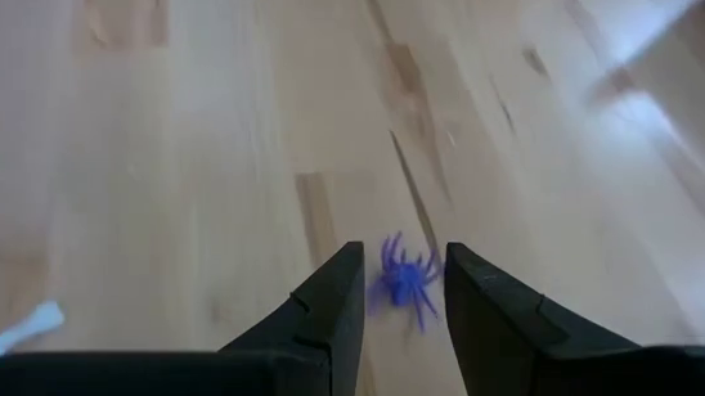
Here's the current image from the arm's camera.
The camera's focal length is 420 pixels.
Input: Range to point (362,395), in cm? Round it. Just the number.
Output: 13
Input: At what distance from the camera does the purple spider @ (405,279) appear, in cm? Round it. Just the number.
Output: 15
Input: Which of the two, point (423,189) or point (489,266), is further from the camera?
Output: point (423,189)
Input: which is nearer, point (486,382) or point (162,148)
Output: point (486,382)
Input: Of point (281,135) and point (494,18), which sits deeper in the scene?
Output: point (494,18)
Input: Distance between point (494,18) and the purple spider @ (405,279) please
Use cm. Round it. Just the number.
Output: 15
Input: What's the length of the vector from point (162,148) to point (362,395), in cm? Round it. Just the number.
Output: 12
